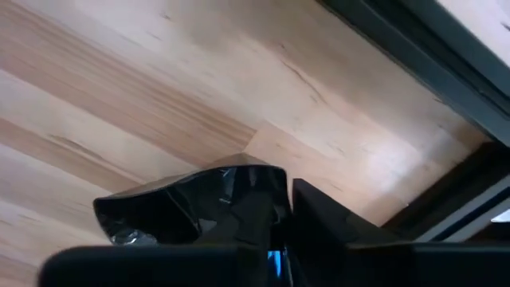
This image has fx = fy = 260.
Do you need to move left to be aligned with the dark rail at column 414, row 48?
no
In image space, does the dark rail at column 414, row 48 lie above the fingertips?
yes
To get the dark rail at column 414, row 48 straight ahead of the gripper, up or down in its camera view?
up
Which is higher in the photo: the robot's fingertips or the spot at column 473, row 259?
the robot's fingertips
